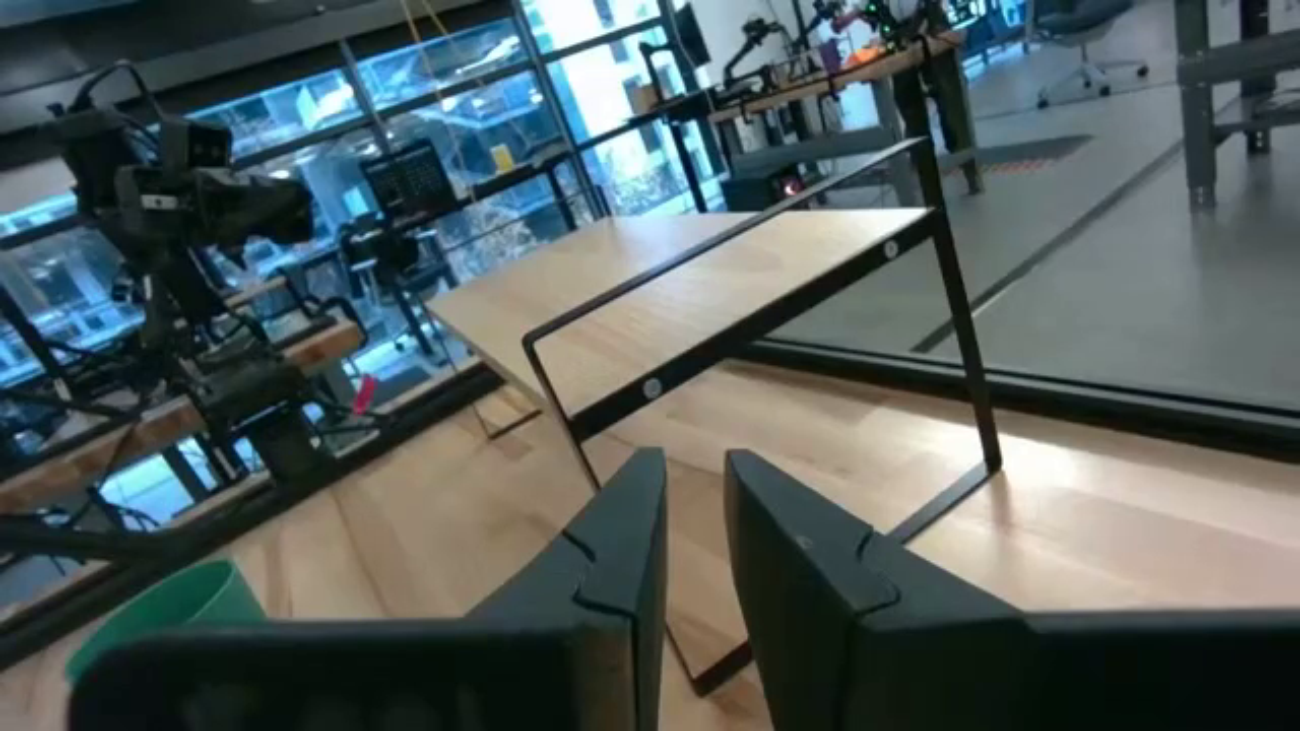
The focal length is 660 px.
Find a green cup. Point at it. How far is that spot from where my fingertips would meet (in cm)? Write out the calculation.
Where the fingertips would meet: at (711, 475), depth ≈ 10.9 cm
Green cup: at (187, 589), depth ≈ 35.5 cm
Forward = object depth - fingertip depth = 35.5 - 10.9 = 24.6 cm
Right of the fingertips ≈ -26.0 cm
Down from the fingertips ≈ 10.5 cm
Straight-line distance = √(forward² + right² + down²) = √(24.6² + (-26.0)² + 10.5²) = 37.3 cm
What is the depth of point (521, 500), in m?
0.517
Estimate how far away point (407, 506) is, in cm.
57.9
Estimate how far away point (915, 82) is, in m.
3.318
